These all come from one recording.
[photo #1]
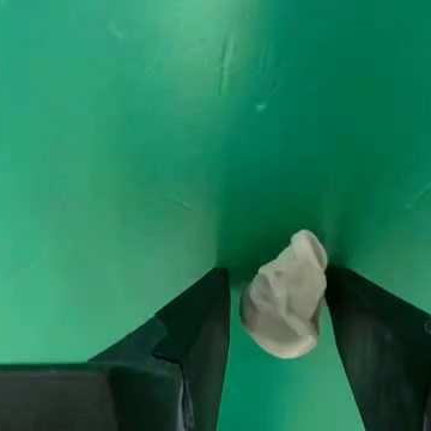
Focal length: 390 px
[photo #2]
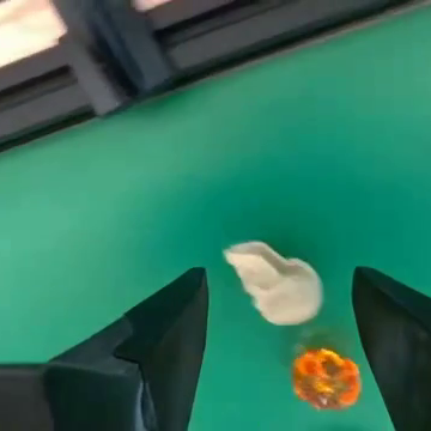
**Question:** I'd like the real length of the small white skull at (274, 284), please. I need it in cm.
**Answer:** 2.9cm

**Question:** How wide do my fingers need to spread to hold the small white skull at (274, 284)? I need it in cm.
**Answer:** 1.9cm

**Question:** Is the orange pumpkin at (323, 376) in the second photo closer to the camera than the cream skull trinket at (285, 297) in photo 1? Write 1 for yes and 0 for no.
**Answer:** 0

